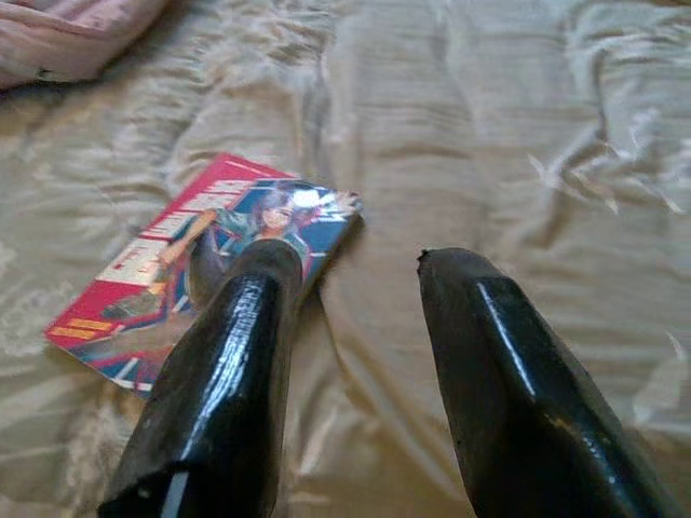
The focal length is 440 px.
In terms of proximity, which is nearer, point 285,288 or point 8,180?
point 285,288

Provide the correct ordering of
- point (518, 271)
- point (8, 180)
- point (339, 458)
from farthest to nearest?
1. point (8, 180)
2. point (518, 271)
3. point (339, 458)

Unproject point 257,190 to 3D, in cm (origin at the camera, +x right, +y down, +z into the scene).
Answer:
(-7.0, -5.4, 35.6)

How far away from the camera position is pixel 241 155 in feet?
1.299

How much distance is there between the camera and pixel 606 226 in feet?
1.111

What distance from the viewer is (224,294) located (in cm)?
7.0

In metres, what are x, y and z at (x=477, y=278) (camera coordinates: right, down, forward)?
(0.023, 0.004, 0.074)

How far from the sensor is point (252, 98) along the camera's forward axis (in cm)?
44.6

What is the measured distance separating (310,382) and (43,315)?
197 mm

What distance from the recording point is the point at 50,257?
0.335 meters

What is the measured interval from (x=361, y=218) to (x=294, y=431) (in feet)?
0.550

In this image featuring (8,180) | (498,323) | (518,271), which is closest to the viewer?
(498,323)

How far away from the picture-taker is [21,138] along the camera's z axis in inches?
16.50

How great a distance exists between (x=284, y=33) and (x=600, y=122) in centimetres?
36.4

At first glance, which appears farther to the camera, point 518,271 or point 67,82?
point 67,82

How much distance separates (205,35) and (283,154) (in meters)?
0.244

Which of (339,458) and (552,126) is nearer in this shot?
(339,458)

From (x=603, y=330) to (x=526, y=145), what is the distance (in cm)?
18.8

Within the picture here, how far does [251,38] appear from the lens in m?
0.512

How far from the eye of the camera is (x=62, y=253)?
33.6 centimetres

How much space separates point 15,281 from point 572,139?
1.587 feet

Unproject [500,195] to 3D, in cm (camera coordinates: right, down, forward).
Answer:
(13.2, -5.1, 36.0)

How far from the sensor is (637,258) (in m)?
0.320
